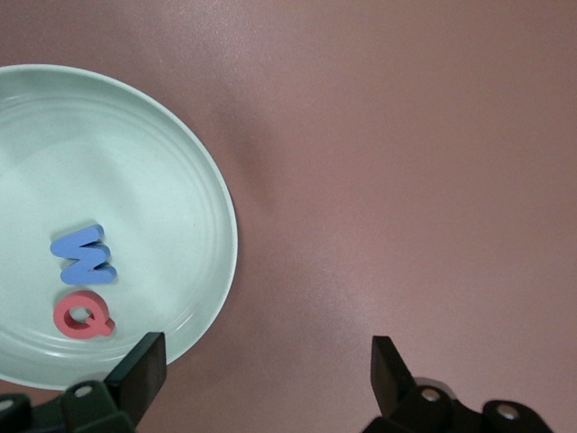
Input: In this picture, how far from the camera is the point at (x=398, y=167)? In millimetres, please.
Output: 254 millimetres
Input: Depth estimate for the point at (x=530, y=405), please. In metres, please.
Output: 0.324 metres
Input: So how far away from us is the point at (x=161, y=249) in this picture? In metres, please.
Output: 0.237 metres
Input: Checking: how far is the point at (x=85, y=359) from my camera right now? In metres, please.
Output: 0.237 metres
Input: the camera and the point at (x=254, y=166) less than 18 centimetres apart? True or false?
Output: False
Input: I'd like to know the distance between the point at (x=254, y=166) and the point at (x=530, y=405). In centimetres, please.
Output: 33.6 centimetres
